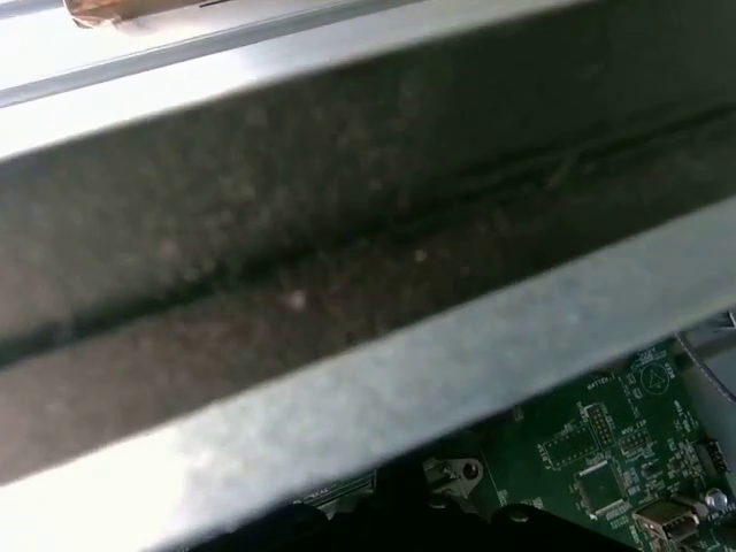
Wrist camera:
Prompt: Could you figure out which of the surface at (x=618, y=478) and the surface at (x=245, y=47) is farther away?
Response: surface at (x=245, y=47)

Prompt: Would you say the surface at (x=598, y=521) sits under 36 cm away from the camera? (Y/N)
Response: Y

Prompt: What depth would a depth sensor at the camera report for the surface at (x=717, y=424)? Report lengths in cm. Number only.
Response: 19.4

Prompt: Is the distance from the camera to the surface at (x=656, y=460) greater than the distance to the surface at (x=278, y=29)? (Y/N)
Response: N

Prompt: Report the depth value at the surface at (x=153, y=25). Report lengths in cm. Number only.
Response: 20.4

